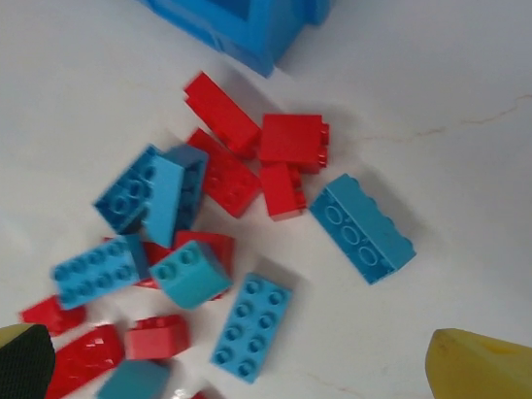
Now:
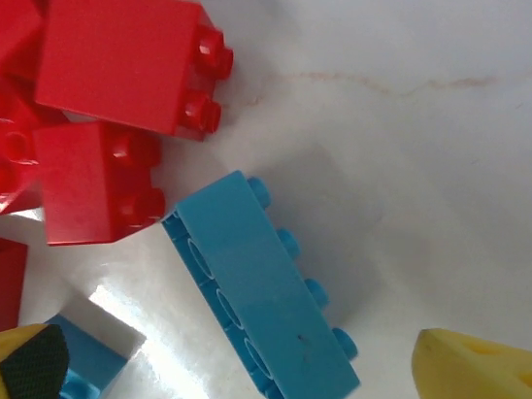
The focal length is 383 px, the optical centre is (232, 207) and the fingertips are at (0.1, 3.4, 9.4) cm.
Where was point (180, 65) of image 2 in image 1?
[316, 137]
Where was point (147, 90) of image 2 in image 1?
[304, 148]
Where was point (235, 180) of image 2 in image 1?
[345, 177]
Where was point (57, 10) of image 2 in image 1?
[266, 124]
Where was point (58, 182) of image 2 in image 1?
[271, 189]
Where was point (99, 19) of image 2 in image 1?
[283, 125]
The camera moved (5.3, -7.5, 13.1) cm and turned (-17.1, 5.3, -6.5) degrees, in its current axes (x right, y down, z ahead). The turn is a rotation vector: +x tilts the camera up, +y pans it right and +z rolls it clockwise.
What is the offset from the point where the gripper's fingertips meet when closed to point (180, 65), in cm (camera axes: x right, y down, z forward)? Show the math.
Same point in image 1: (316, 137)
Lens distortion: small
Without the rotation = (316, 137) rotated by (17.1, -5.3, 6.5) degrees = (301, 20)
Disparity in x = 301 - 180 = 121 px
Pixels from centre = 301 - 232 = 69 px
Depth = (focal length * move right - pixels from centre * move ahead) / disparity = (383 * 5.3 - 69 * 13.1) / 121 = (2029.9 - 903.9) / 121 = 1126 / 121 = 9.3 cm
Right of the camera = (x - centre x) * depth / focal length = (180 - 232) * 9.3 / 383 = -1.3 cm
Down from the camera = (y - centre y) * depth / focal length = (65 - 207) * 9.3 / 383 = -3.4 cm
From the fingertips = (right, down, depth) - fingertips = (-1.3, -3.4, 9.3) - (0.1, 3.4, 9.4) = (-1.4, -6.8, -0.1) cm
Would closing now pinch that exact spot? no
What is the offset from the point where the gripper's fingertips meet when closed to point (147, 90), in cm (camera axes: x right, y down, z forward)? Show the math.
Same point in image 1: (304, 148)
Lens distortion: small
Without the rotation = (304, 148) rotated by (17.1, -5.3, 6.5) degrees = (286, 31)
Disparity in x = 286 - 147 = 139 px
Pixels from centre = 286 - 232 = 54 px
Depth = (focal length * move right - pixels from centre * move ahead) / disparity = (383 * 5.3 - 54 * 13.1) / 139 = (2029.9 - 707.4) / 139 = 1322.5 / 139 = 9.5 cm
Right of the camera = (x - centre x) * depth / focal length = (147 - 232) * 9.5 / 383 = -2.1 cm
Down from the camera = (y - centre y) * depth / focal length = (90 - 207) * 9.5 / 383 = -2.9 cm
From the fingertips = (right, down, depth) - fingertips = (-2.1, -2.9, 9.5) - (0.1, 3.4, 9.4) = (-2.2, -6.3, 0.1) cm
Would closing now pinch that exact spot? no
